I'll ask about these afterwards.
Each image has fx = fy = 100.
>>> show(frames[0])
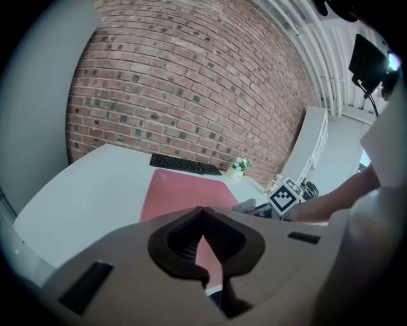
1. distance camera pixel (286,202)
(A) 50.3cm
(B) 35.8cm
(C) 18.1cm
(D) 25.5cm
C
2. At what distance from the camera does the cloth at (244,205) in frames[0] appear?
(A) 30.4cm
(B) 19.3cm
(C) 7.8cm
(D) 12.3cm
A
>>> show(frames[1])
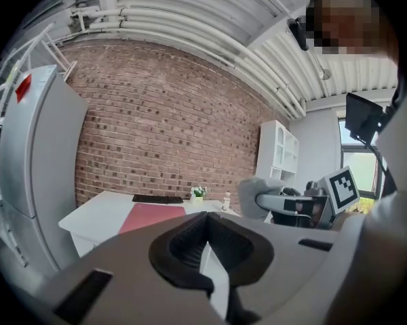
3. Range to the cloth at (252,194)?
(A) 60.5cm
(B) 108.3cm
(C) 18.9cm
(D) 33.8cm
C
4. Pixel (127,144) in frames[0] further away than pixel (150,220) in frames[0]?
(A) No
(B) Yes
B
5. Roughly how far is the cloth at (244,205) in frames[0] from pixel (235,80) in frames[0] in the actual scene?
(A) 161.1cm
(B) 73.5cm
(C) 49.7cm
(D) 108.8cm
B
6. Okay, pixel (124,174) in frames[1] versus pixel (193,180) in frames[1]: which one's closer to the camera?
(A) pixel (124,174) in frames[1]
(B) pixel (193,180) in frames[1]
A
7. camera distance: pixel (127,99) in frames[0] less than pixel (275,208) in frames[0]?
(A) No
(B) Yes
A
